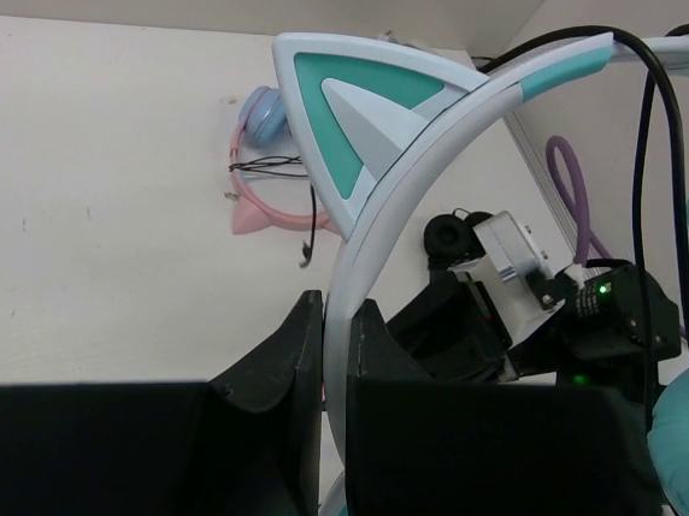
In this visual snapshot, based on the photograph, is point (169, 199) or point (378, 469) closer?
point (378, 469)

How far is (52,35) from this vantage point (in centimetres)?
64.4

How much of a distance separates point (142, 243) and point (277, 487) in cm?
55.4

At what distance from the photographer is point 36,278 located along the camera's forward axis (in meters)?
0.51

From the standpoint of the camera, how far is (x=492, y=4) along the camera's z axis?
867 mm

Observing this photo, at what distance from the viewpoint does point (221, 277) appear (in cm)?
57.8

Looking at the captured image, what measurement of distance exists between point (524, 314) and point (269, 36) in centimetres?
69.0

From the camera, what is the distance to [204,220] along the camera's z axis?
0.60 m

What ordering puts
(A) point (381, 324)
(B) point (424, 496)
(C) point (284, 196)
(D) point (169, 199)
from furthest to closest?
(C) point (284, 196) → (D) point (169, 199) → (A) point (381, 324) → (B) point (424, 496)

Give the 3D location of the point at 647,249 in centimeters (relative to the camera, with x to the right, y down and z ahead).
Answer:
(51.0, -1.4, 77.4)

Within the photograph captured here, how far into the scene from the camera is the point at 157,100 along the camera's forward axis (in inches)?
25.87

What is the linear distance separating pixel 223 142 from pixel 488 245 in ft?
1.62

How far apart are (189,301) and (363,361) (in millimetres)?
499

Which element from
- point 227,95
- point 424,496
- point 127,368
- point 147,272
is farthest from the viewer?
point 227,95

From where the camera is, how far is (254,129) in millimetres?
627

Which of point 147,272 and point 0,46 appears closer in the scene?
point 147,272

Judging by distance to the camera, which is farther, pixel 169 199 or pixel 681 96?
pixel 681 96

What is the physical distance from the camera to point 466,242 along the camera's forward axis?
669 millimetres

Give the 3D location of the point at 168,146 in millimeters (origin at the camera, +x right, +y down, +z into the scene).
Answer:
(-234, -149, 632)

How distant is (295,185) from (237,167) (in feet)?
0.30

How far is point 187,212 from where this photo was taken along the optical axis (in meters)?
0.60

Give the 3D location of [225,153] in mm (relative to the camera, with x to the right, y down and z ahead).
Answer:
(-164, -145, 658)

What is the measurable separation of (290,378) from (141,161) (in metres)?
0.60
